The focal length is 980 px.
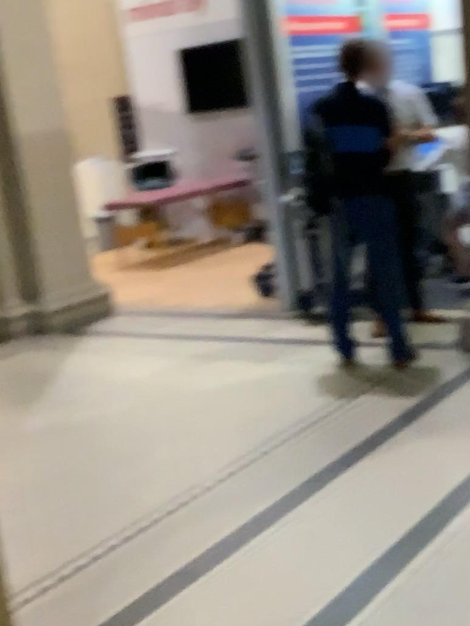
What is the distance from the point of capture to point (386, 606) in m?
2.87

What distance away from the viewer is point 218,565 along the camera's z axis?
10.7 ft

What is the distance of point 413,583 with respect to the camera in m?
2.97

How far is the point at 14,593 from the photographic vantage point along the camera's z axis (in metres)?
3.25

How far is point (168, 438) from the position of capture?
4.65m

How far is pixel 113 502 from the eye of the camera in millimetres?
3946

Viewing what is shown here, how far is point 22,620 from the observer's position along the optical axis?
10.1ft
